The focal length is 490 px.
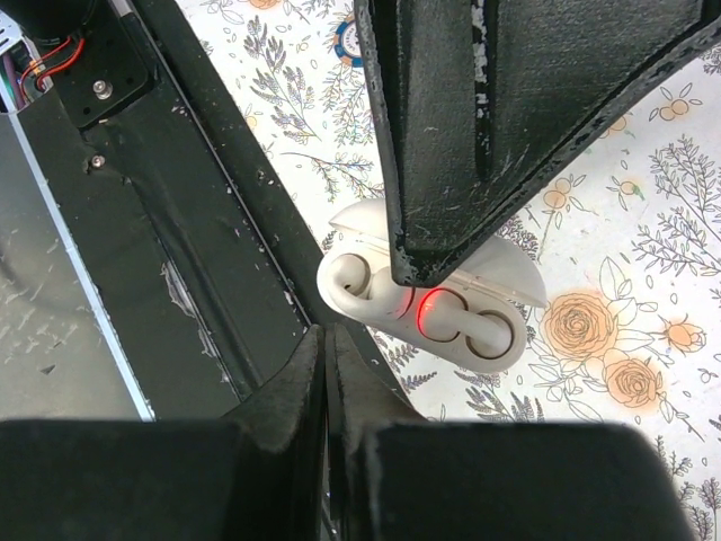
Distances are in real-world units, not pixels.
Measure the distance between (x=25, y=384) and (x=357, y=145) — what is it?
28.9 cm

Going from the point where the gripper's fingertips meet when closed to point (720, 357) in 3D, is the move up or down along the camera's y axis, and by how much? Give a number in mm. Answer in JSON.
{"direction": "down", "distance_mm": 28}

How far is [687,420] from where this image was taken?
277 mm

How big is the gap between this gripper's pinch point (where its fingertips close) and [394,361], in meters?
0.161

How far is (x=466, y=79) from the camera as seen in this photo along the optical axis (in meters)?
0.106

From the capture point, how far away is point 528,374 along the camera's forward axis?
291 millimetres

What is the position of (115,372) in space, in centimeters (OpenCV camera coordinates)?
(-16.8, 7.0, 32.2)

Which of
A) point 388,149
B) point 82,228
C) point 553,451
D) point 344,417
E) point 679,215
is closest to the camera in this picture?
point 553,451

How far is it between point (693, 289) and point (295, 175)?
0.817 ft

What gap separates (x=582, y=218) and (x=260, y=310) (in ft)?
0.683

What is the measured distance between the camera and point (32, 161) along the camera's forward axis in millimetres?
360

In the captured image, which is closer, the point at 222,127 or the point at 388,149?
the point at 388,149

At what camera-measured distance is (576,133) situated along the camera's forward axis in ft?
0.330

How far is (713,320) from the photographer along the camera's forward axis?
28.4 cm

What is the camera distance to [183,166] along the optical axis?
13.49 inches

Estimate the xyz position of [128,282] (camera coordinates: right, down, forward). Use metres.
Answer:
(-0.162, 0.008, 0.330)

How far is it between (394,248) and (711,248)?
250 millimetres

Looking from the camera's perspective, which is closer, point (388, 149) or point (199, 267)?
point (388, 149)

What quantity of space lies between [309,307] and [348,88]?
15.2cm

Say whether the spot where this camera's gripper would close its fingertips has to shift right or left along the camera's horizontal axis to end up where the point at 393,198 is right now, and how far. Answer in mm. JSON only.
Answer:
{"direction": "right", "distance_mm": 19}

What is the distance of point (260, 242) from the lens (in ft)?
1.072

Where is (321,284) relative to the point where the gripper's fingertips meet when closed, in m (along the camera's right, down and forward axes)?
(-0.002, -0.016, 0.002)

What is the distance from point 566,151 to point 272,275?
0.791 ft

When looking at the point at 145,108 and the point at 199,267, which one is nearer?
the point at 199,267

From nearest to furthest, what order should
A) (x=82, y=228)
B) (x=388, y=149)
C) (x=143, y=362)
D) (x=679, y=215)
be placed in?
(x=388, y=149)
(x=679, y=215)
(x=143, y=362)
(x=82, y=228)

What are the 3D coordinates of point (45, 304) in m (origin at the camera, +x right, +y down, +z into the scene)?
(-0.229, 0.025, 0.338)

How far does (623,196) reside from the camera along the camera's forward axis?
30.1cm
